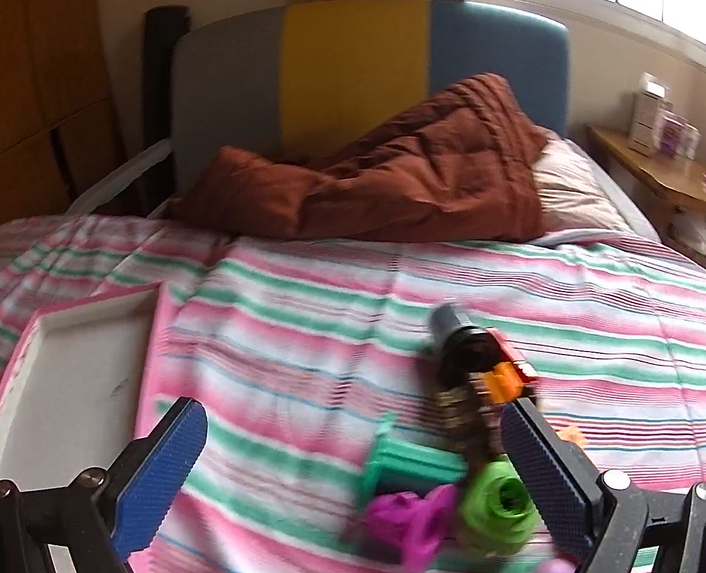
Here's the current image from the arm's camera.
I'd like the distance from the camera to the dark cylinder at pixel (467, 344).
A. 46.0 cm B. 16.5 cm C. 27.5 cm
C
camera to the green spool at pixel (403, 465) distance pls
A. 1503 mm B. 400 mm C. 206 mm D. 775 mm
C
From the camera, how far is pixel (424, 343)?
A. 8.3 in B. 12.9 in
B
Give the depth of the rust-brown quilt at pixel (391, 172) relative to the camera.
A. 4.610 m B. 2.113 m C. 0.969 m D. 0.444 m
D
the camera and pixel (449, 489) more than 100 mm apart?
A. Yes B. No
A
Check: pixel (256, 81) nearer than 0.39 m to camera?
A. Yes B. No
B
